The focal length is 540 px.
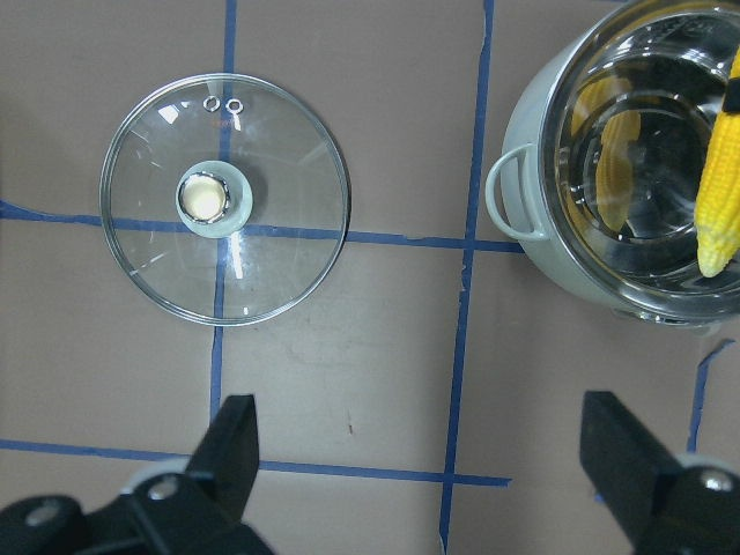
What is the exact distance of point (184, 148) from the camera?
514 mm

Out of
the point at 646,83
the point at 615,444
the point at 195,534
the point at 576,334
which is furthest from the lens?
the point at 576,334

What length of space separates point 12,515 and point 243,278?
442 millimetres

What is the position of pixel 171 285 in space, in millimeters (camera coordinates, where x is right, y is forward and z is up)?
(-203, 528, -9)

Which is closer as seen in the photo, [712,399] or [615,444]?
[615,444]

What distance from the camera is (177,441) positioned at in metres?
0.545

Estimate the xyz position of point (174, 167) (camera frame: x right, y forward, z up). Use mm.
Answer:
(-196, 517, 104)

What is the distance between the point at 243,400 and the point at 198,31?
46.9cm

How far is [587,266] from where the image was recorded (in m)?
0.386

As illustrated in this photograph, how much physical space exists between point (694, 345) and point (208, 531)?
557 millimetres

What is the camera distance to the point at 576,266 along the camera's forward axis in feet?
1.283

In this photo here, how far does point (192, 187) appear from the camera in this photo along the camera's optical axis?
1.488ft

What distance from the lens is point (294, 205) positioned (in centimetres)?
51.9

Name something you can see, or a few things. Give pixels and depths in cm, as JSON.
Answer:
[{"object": "lid", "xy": [206, 199], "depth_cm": 45.4}]

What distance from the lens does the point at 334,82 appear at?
1.663 ft

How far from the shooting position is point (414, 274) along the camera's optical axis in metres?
0.524

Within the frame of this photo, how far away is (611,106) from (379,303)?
271 mm

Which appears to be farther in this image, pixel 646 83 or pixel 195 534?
pixel 646 83
